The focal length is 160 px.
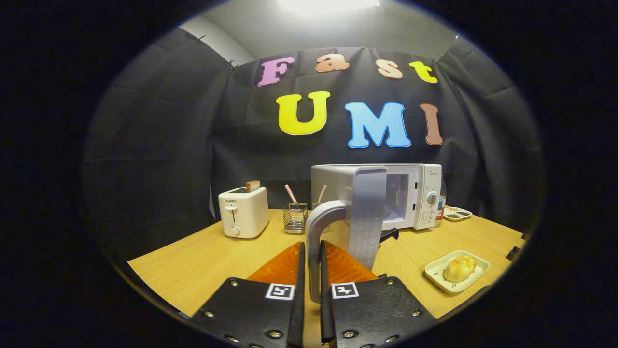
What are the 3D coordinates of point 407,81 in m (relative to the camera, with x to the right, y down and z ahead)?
(0.603, -0.725, 0.676)

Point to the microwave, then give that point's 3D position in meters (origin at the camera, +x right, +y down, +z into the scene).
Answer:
(415, 194), at (0.320, 0.049, 0.422)

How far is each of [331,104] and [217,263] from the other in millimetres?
907

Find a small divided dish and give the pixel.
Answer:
(457, 213)

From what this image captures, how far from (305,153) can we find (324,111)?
0.907 feet

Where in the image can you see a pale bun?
(459, 268)

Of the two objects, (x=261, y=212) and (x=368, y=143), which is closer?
(x=261, y=212)

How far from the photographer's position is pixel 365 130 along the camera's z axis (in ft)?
2.40

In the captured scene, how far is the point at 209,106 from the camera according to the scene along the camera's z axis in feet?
2.43

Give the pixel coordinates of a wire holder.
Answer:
(295,218)

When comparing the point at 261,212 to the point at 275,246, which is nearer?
the point at 275,246

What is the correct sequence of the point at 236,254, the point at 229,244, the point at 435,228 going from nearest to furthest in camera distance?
the point at 236,254 → the point at 229,244 → the point at 435,228

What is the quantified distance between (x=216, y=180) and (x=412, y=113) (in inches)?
49.20

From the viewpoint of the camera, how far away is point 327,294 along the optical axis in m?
0.06

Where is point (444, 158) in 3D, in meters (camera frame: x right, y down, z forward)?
(0.758, -0.143, 0.675)

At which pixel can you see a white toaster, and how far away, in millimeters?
[243, 211], 429 millimeters

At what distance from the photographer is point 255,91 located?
0.82 m

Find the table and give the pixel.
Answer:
(193, 265)

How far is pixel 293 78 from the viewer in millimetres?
794

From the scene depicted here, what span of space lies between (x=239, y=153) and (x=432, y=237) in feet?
3.30

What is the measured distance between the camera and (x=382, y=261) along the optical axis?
294 mm

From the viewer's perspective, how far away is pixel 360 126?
733 millimetres

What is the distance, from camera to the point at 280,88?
802 mm
